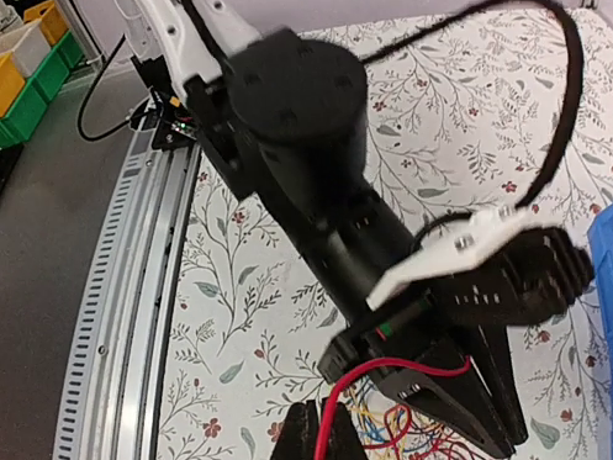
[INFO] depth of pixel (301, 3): 70 cm
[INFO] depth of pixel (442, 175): 46 cm
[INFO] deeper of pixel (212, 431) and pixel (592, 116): pixel (592, 116)
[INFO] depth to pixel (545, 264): 10 cm
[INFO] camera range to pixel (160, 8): 23 cm
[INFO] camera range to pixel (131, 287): 46 cm
